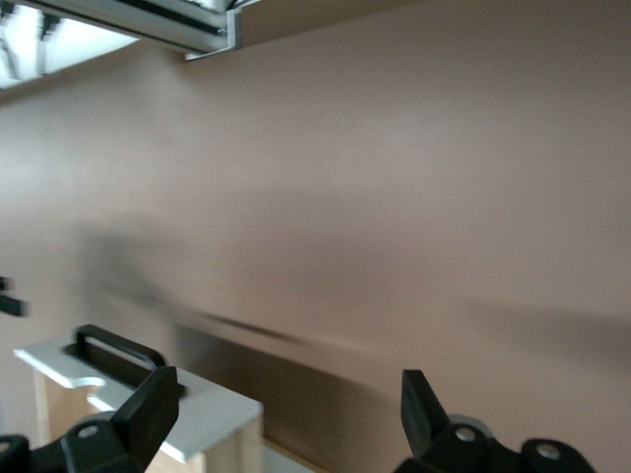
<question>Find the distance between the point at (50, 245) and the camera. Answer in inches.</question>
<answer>33.2 inches.</answer>
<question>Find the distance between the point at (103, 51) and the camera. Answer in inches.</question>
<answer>24.5 inches.</answer>
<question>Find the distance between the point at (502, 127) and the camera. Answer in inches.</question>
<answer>11.1 inches.</answer>
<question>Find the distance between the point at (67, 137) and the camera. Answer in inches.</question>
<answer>28.2 inches.</answer>
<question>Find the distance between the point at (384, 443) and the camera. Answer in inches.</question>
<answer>15.4 inches.</answer>
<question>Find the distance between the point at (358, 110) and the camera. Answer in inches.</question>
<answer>13.8 inches.</answer>
